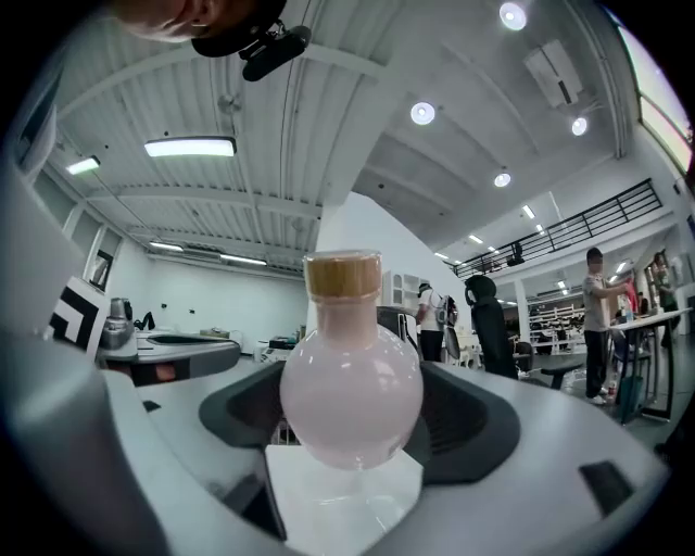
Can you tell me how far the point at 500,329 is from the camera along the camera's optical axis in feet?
2.006

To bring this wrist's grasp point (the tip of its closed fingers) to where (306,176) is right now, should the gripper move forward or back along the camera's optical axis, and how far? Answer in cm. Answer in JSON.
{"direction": "forward", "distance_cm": 169.7}

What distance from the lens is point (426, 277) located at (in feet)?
11.426

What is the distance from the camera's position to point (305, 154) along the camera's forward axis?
4.939ft

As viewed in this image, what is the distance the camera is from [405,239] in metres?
3.537

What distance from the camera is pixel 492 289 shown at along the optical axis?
2.339 ft

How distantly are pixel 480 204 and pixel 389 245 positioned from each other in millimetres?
5251

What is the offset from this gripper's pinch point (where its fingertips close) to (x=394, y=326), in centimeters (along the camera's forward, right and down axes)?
(121.3, 37.3, 32.0)

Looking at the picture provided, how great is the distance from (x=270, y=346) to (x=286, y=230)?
214.7 centimetres

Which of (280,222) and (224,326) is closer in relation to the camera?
(280,222)

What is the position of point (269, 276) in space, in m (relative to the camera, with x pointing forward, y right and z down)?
(4.589, -2.423, -0.164)

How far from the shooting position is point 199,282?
384.1 centimetres

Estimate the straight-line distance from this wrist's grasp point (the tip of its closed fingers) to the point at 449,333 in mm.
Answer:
2346

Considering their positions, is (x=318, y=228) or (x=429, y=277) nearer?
(x=318, y=228)

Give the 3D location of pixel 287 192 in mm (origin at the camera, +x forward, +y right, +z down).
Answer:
(2072, -907, -1270)

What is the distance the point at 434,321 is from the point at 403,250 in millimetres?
1831

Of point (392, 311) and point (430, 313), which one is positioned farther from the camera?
point (430, 313)

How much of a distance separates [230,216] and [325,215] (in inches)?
79.78

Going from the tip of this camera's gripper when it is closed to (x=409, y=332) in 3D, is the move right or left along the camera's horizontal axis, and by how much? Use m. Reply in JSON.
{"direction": "right", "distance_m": 0.545}

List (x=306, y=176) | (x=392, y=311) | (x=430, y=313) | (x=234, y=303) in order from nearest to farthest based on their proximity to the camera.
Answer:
(x=392, y=311), (x=306, y=176), (x=430, y=313), (x=234, y=303)

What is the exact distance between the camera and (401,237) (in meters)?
3.497

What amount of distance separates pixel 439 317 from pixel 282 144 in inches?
110.25

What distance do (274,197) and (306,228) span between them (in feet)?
2.957

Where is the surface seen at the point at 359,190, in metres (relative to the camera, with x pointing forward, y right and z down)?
(5.790, 0.346, -3.509)

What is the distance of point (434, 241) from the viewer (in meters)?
7.223

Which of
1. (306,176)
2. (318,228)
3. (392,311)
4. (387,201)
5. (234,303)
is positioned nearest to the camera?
(392,311)

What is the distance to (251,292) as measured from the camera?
4391 mm
